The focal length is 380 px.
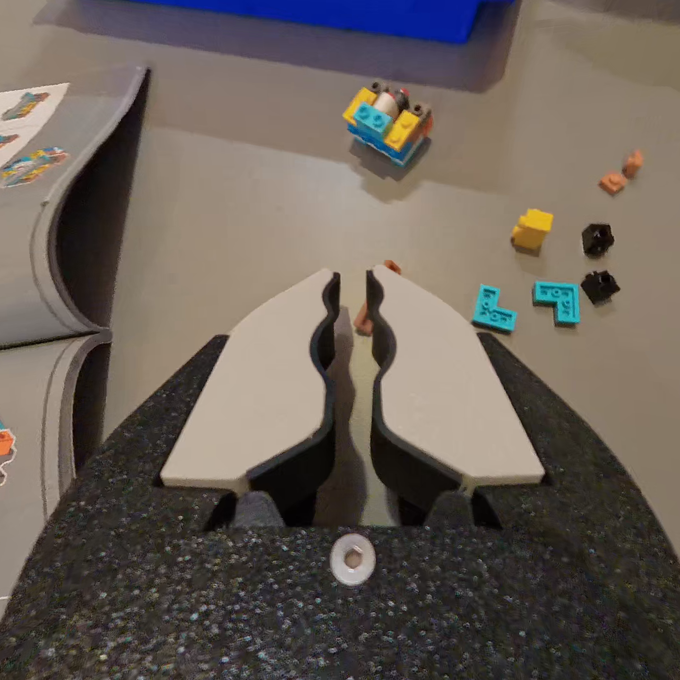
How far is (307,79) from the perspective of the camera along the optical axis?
19.6 cm

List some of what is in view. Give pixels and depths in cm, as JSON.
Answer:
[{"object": "part-built model", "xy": [388, 122], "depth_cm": 15.1}, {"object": "yellow brick", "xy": [532, 228], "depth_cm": 14.3}, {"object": "grey table", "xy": [246, 239], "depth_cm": 17.6}]

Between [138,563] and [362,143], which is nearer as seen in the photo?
[138,563]

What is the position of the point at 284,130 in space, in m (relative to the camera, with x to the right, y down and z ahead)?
(-0.028, -0.112, 0.189)

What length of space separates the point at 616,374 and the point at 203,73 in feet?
0.838

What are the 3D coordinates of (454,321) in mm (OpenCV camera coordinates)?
(31, -6, 98)

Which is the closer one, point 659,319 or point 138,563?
point 138,563

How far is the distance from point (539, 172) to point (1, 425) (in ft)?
0.780

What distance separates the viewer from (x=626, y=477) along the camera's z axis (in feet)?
0.211

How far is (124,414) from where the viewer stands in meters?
0.163

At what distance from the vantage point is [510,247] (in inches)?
6.22

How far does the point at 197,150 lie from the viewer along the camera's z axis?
0.192 metres

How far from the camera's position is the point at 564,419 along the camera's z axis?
0.074 m

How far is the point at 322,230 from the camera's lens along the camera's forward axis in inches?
6.76

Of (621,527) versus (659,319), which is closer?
(621,527)

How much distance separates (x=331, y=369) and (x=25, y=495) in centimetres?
11.2

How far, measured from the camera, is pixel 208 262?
0.575ft

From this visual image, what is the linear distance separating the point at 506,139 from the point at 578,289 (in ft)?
0.272
